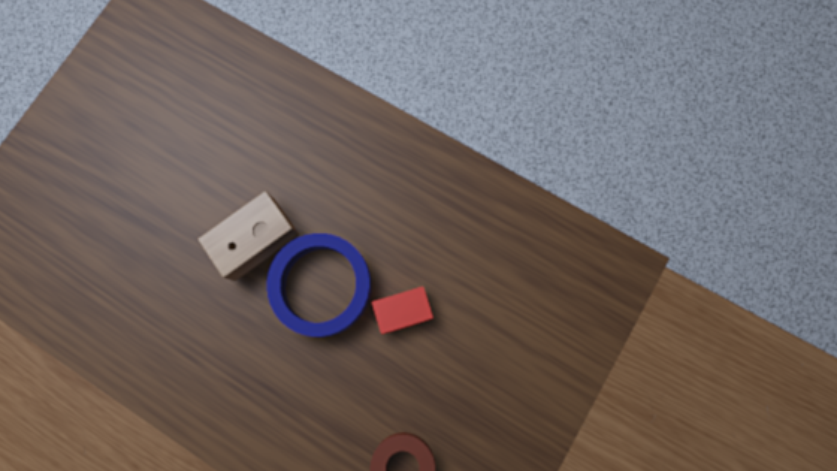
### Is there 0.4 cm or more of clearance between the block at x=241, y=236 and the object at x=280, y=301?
Yes

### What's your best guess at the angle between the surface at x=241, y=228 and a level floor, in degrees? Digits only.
0

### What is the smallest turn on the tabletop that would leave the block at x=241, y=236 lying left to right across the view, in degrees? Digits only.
37

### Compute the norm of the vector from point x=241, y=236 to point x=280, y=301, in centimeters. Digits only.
7.5

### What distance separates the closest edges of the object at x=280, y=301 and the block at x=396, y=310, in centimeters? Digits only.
0.6

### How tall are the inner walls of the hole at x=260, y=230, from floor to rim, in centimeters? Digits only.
0.4

